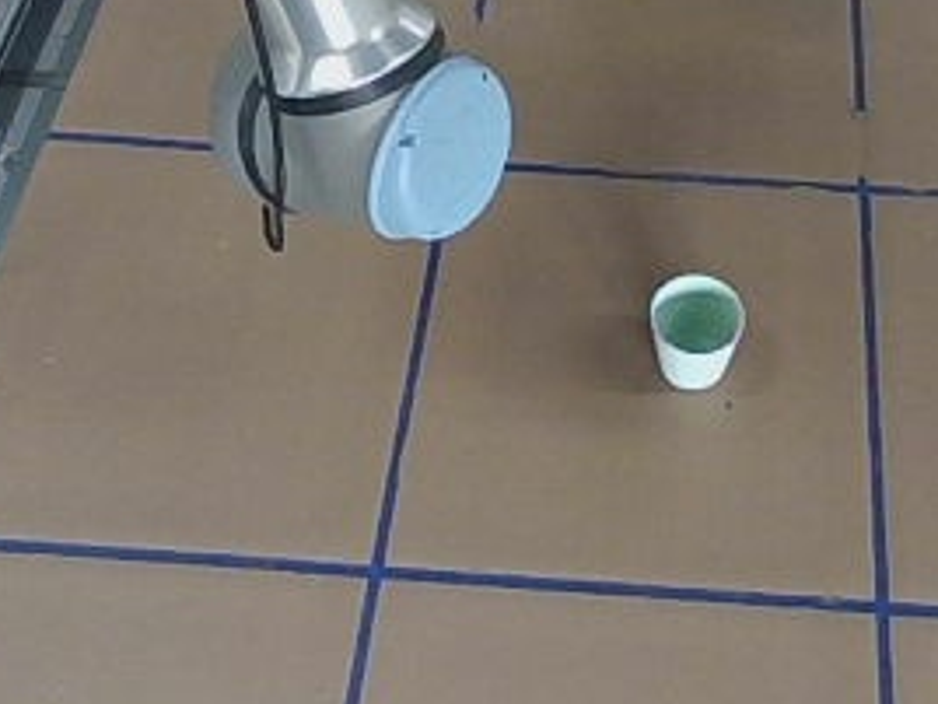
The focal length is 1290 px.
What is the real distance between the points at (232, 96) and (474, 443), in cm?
38.0
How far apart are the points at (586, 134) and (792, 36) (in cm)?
25.1
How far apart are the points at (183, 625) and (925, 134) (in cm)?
80.0
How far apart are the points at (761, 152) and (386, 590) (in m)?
0.538
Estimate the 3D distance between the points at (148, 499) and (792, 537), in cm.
52.5
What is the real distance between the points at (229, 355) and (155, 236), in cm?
15.5
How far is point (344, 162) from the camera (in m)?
0.786
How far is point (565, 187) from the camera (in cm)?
123.9
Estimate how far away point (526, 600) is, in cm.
101.0
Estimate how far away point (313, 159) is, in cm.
79.7
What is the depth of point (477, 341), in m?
1.142
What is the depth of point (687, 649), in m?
0.988
